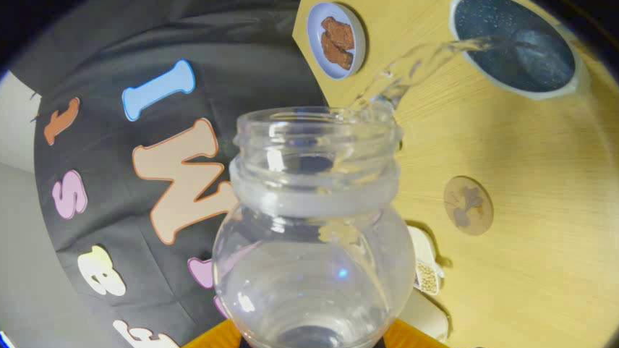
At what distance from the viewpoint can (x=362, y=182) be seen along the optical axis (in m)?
0.06

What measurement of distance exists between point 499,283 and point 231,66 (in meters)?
0.88

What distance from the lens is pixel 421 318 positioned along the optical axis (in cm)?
30.7

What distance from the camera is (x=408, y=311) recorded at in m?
0.34

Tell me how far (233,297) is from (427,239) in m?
0.34

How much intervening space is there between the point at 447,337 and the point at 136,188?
963mm

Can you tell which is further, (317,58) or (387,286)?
(317,58)

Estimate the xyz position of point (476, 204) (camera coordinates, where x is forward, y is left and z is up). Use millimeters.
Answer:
(231, -199, -31)

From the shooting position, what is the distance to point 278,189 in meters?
0.06

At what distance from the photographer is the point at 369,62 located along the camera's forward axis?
0.35 meters

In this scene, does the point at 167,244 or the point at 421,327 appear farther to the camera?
the point at 167,244

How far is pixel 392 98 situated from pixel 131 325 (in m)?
1.23

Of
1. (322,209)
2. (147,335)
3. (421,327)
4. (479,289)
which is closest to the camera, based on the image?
(322,209)

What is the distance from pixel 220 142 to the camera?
0.66m

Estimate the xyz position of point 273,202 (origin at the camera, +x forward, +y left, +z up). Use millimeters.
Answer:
(62, 9, -8)

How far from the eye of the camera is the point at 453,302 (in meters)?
0.29

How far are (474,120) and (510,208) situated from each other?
11.5 cm

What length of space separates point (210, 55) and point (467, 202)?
33.14 inches

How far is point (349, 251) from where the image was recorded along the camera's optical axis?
0.212ft

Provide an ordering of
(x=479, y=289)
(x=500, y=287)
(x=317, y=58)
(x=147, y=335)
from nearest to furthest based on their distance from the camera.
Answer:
(x=500, y=287) → (x=479, y=289) → (x=317, y=58) → (x=147, y=335)

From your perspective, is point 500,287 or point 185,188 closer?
point 500,287

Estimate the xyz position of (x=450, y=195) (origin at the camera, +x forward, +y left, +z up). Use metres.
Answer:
(0.277, -0.187, -0.025)

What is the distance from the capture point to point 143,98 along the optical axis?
0.64 meters
